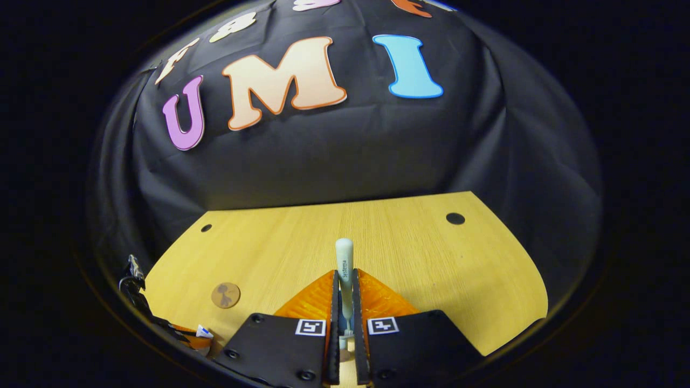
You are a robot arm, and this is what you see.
the surface at 302,134 further than 0.3 m from cam
Yes or no? Yes.
Distance between the surface at 266,82 and the surface at 366,111 please
In meters, please. No need to be exact. Digits only. 0.32
Could you tell me how far apart the surface at 302,134 and the surface at 385,96 really are? In meters, please. No need to be exact. Digits only. 0.27
